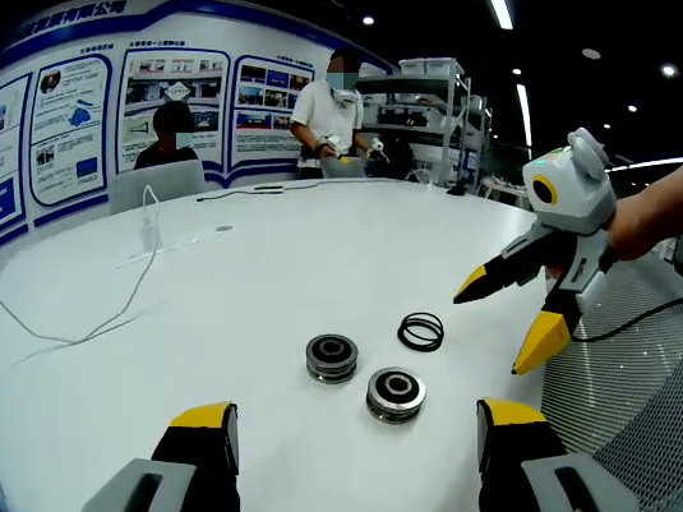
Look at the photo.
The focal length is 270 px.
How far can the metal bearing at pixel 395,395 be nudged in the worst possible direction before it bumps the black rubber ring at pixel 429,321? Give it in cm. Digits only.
5
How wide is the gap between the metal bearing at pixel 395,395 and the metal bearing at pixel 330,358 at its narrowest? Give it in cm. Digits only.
2
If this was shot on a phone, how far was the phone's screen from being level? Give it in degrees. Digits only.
68
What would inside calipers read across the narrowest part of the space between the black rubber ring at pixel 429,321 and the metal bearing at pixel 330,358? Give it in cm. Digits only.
6
